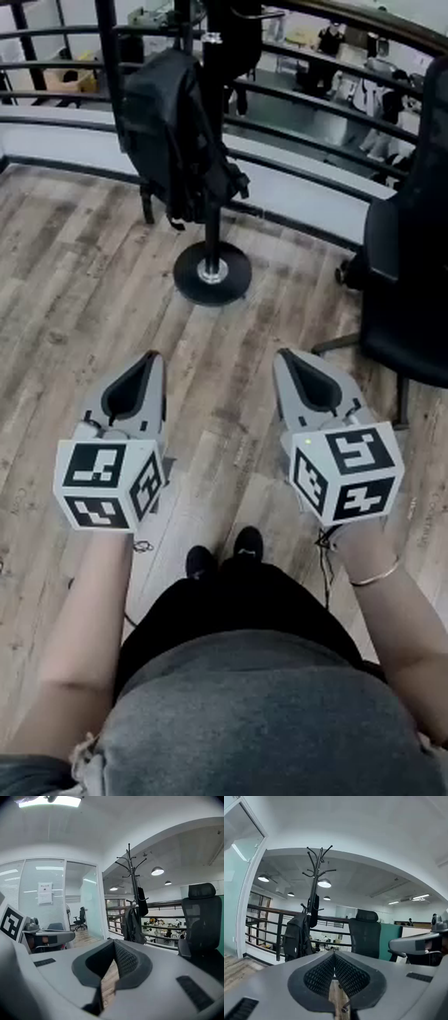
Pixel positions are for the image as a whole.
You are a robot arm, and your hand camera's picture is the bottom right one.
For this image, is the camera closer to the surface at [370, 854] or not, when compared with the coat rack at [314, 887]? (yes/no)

No.

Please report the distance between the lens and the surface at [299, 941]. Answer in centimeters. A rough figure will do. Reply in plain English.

It's about 51cm away.

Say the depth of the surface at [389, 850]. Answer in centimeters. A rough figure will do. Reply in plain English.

Approximately 141cm.

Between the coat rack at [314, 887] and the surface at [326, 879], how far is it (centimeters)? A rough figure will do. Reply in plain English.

It comes to 226cm.

